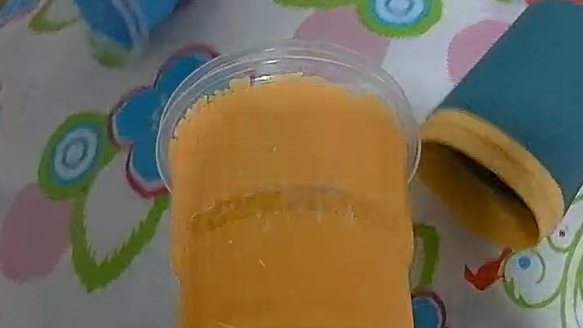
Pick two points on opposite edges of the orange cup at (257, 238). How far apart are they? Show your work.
Actual size: about 5.4 cm
Edge pixels: (171, 238), (413, 238)
Size in pixels = 413 - 171 = 242 px
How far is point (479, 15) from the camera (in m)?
0.25
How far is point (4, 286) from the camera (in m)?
0.25
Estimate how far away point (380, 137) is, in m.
0.12
